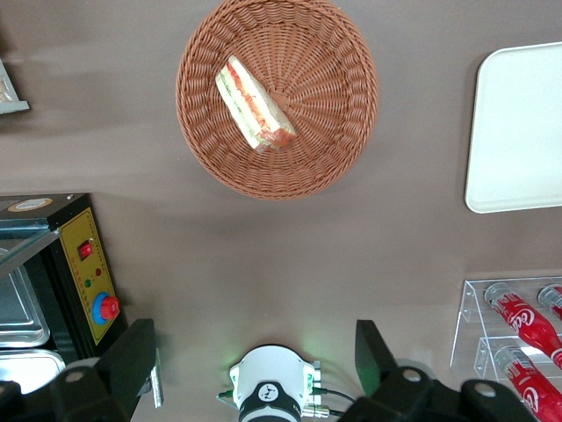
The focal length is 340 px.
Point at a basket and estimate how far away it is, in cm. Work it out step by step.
Pixel: (301, 47)
Edge pixels: (176, 99), (377, 99)
Size in the image = 377 - 176 = 201 px
Actual size ≈ 28.8 cm
Distance = focal length * actual size / size in the image = 340 * 28.8 / 201 = 48.7 cm
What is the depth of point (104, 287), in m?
0.64
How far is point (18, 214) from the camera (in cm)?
51.1
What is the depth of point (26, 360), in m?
0.59
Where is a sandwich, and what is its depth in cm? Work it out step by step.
Pixel: (266, 127)
Edge pixels: (234, 119), (268, 94)
Size in the image = sqrt((268 - 234)^2 + (119 - 94)^2) = 42 px
Actual size ≈ 5.8 cm
Distance = focal length * actual size / size in the image = 340 * 5.8 / 42 = 47.0 cm
